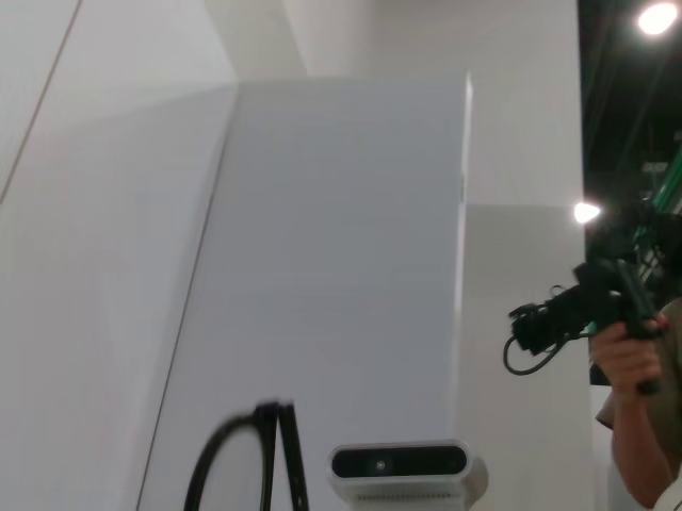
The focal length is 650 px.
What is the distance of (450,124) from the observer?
3.196 feet

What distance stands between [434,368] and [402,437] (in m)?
0.09

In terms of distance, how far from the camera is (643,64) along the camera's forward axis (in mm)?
4045

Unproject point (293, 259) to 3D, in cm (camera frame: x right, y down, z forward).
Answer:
(-5.6, 0.1, 90.5)

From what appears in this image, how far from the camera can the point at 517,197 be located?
1891 mm

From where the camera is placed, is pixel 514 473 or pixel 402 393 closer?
pixel 402 393

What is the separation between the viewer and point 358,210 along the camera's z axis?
3.037 feet

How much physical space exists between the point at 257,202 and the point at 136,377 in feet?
1.01

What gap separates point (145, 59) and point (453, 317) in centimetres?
50.9

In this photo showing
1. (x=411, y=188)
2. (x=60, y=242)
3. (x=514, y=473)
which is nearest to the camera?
(x=60, y=242)

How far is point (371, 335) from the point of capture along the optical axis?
83.8cm

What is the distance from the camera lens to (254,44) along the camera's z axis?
1.17 meters

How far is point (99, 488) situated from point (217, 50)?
2.165 feet

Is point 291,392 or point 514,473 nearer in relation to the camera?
point 291,392

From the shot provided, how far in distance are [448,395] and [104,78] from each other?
1.793 ft

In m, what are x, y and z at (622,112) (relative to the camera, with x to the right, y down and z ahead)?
(1.970, -0.999, 4.473)

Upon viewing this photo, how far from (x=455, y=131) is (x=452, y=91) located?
78 mm

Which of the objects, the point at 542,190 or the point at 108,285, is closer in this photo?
the point at 108,285

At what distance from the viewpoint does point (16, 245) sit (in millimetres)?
606

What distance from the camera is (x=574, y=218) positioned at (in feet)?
6.04

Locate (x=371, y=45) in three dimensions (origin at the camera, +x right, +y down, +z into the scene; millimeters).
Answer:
(128, -730, 2228)

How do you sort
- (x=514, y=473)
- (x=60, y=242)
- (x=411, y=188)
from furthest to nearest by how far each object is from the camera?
1. (x=514, y=473)
2. (x=411, y=188)
3. (x=60, y=242)

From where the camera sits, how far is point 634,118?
4.48m
